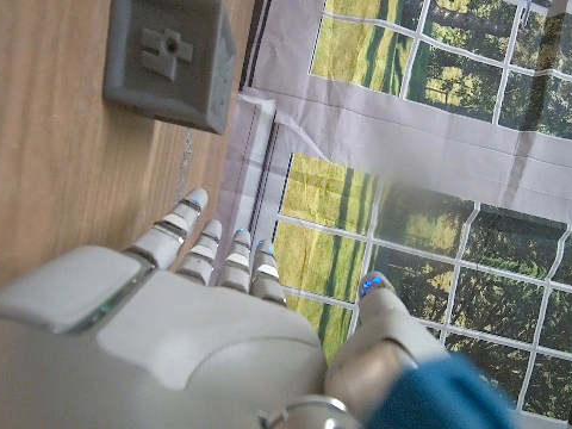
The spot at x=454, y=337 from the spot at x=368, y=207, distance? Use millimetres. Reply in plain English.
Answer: Approximately 311 millimeters.
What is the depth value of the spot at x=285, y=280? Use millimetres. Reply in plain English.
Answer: Around 533 millimeters.
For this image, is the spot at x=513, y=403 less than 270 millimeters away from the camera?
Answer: No.
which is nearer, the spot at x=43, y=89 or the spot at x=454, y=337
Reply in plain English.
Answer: The spot at x=43, y=89 is closer to the camera.
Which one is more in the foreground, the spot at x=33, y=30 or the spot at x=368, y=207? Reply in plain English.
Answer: The nearer one is the spot at x=33, y=30.
